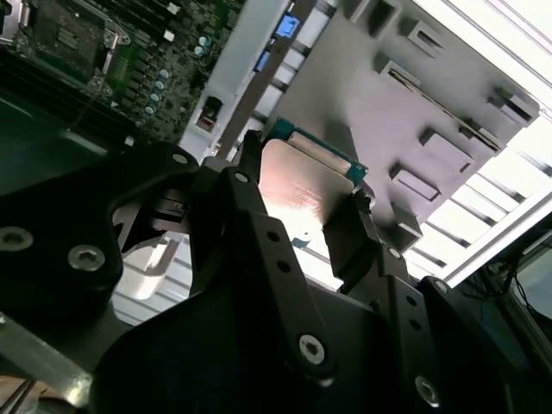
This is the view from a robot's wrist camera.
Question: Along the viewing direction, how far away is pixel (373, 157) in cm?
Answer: 36.7 centimeters

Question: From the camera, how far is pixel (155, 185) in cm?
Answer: 9.4 centimeters

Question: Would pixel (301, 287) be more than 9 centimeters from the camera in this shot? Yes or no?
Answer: no

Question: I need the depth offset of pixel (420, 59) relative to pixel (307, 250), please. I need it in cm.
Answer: -13.7 centimeters

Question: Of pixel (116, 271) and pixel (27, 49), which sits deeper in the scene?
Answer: pixel (27, 49)

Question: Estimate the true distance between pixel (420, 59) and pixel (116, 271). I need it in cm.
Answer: 33.2 centimeters

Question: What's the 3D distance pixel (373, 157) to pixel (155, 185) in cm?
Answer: 31.0 centimeters

